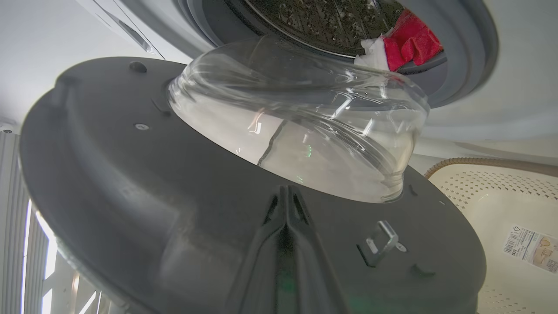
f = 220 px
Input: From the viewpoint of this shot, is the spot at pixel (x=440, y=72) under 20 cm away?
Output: no
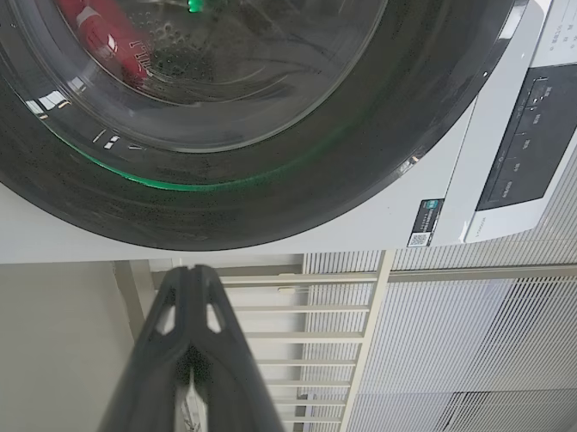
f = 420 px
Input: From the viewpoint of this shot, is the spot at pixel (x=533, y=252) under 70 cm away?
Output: no
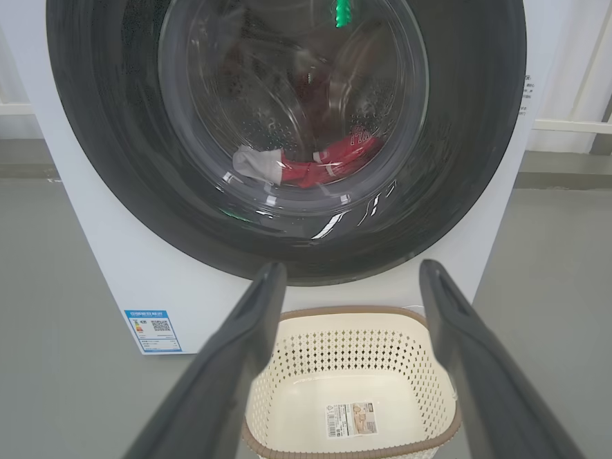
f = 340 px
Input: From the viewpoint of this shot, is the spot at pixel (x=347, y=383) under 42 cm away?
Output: no
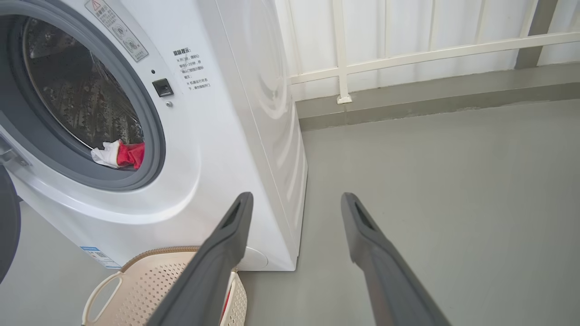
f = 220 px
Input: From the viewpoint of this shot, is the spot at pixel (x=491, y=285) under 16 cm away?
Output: no
